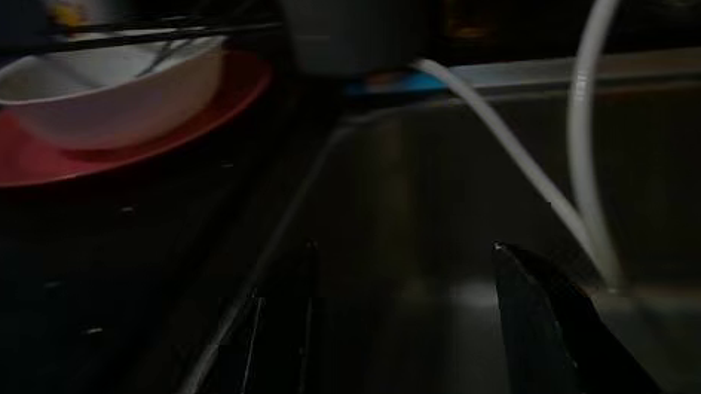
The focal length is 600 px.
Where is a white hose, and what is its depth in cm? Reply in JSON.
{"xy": [579, 100], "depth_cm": 32.0}
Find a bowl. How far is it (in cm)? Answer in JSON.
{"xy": [82, 100], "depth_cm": 33.2}
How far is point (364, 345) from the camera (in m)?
0.445
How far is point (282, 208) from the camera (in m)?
0.353
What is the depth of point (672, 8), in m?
0.454
